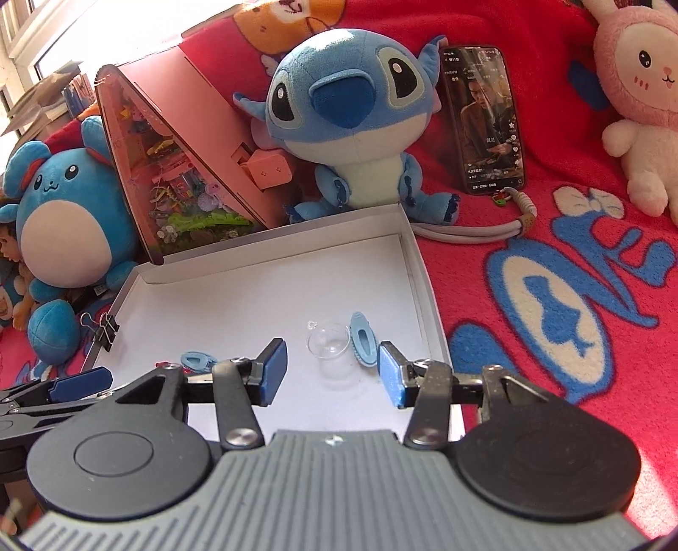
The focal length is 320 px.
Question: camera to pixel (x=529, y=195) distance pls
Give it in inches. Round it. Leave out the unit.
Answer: 11

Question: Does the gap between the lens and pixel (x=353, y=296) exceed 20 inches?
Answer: Nope.

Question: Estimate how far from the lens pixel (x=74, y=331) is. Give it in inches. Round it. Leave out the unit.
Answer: 11

